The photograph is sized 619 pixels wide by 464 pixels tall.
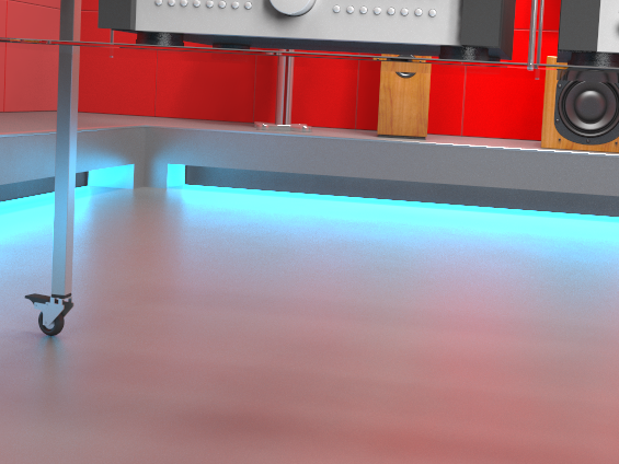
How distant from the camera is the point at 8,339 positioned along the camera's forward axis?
1660 mm

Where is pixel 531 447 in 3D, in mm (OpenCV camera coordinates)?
(286, 275, 1254)

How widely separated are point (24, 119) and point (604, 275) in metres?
2.40

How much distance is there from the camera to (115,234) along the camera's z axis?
2.77 meters

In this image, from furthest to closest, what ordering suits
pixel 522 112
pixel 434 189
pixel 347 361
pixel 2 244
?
pixel 522 112
pixel 434 189
pixel 2 244
pixel 347 361

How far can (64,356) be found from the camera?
158 centimetres

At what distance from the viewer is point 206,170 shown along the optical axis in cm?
411

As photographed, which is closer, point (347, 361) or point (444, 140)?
point (347, 361)

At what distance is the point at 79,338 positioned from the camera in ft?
5.52

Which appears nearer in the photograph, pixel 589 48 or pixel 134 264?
pixel 589 48

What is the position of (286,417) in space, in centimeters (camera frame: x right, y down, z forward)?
(-3, 25, 133)

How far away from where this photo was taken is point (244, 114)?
4655mm

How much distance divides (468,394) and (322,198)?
2443 mm

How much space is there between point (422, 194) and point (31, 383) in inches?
104

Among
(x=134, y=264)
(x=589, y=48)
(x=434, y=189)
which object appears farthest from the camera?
(x=434, y=189)

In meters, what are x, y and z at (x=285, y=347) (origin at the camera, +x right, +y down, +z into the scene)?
(-0.04, 0.20, 1.68)

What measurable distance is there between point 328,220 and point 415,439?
6.58 feet

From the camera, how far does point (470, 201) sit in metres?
3.86

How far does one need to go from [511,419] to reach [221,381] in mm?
429

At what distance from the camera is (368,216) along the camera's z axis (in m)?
3.41

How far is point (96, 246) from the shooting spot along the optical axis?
8.41 ft

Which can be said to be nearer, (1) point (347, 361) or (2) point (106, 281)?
(1) point (347, 361)

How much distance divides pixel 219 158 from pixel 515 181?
1167 millimetres
